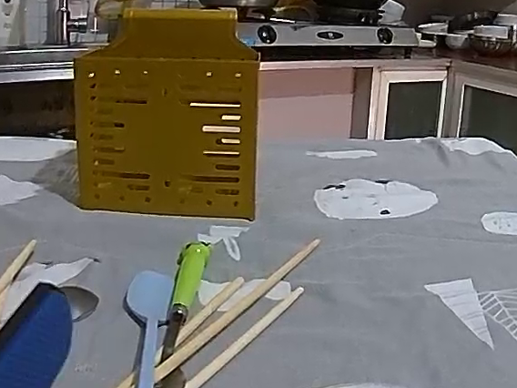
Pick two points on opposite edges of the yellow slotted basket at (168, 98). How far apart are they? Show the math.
Actual span ≈ 14.7 cm
Opposite edges: (76, 114), (257, 114)
Span in pixels = 257 - 76 = 181 px
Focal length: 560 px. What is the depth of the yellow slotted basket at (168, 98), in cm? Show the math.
Distance from the camera = focal length · actual span / span in pixels = 560 · 14.7 / 181 = 45.5 cm
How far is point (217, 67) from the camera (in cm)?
42.7
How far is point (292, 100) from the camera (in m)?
1.551
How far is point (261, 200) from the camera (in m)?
0.484
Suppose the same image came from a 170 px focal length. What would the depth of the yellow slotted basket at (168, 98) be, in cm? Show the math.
Distance from the camera = focal length · actual span / span in pixels = 170 · 14.7 / 181 = 13.8 cm
